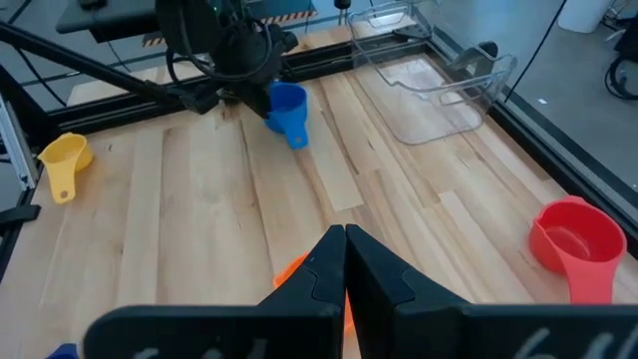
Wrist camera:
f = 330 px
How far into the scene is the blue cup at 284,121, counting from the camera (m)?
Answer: approx. 0.486m
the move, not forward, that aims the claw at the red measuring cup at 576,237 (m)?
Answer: right: 0.287m, down: 0.134m
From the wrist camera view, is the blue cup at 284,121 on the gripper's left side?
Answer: yes
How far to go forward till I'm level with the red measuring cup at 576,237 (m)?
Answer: approx. 0.227m
